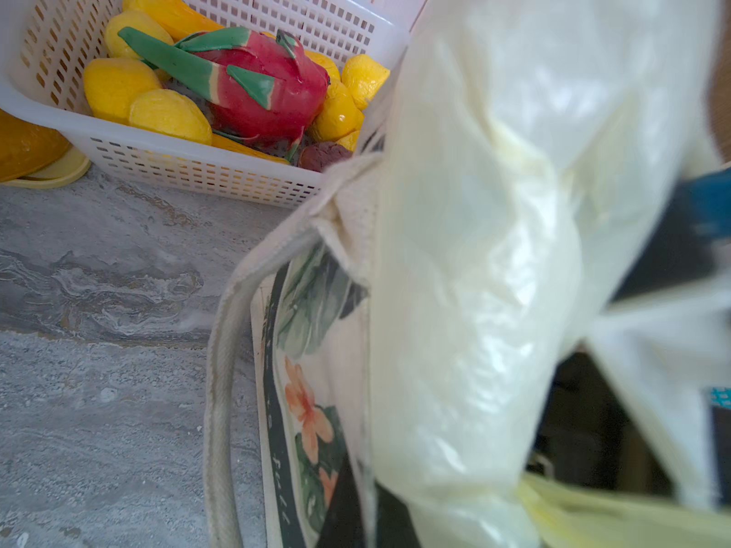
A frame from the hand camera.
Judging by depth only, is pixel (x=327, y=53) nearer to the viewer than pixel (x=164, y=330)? no
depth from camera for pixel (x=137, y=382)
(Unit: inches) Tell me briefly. Along the camera's viewing axis, pixel (x=137, y=382) is 9.6 in out.
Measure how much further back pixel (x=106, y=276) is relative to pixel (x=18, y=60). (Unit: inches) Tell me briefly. The distance from the camera to pixel (x=106, y=276) exceeds that to pixel (x=18, y=60) by 2.4 in.
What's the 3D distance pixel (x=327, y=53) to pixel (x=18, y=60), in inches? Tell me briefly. The distance from pixel (x=327, y=53) to pixel (x=18, y=60) is 12.1 in.
